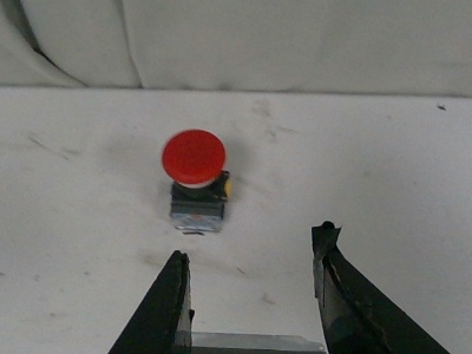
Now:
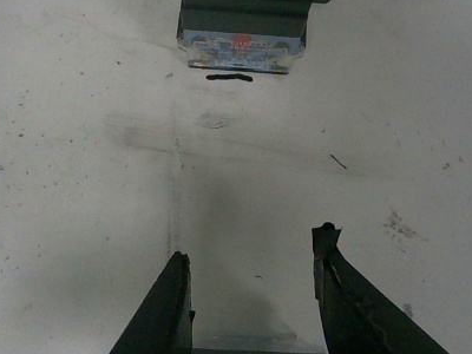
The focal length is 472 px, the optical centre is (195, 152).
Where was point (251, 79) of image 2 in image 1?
[203, 234]
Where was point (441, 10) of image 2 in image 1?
[291, 203]
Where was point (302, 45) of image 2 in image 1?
[221, 219]
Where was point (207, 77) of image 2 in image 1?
[183, 233]
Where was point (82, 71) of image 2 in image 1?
[126, 230]
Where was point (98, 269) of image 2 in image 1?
[130, 319]
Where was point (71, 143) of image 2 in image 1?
[120, 262]
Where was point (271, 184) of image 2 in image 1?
[210, 281]
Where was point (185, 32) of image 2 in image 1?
[173, 213]
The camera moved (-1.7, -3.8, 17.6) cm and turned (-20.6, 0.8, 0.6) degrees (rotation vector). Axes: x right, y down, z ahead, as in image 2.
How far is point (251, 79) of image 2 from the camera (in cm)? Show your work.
Match in image 1: (203, 234)
Lens distortion: small
Without the rotation = (203, 234) rotated by (20.6, -0.8, -0.6) degrees = (196, 62)
Disparity in x = 196 − 251 = -55 px
Pixels from centre = 196 − 195 = 1 px
Depth = (focal length × move right − pixels from centre × move ahead) / disparity = (472 × (-1.7) − 1 × 17.6) / (-55) = (-802.4 − 17.6) / (-55) = -820 / (-55) = 14.9 cm
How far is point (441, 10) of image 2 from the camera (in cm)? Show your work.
Match in image 1: (291, 203)
Lens distortion: small
Without the rotation = (291, 203) rotated by (20.6, -0.8, -0.6) degrees = (286, 30)
Disparity in x = 286 − 441 = -155 px
Pixels from centre = 286 − 195 = 91 px
Depth = (focal length × move right − pixels from centre × move ahead) / disparity = (472 × (-1.7) − 91 × 17.6) / (-155) = (-802.4 − 1601.6) / (-155) = -2404 / (-155) = 15.5 cm
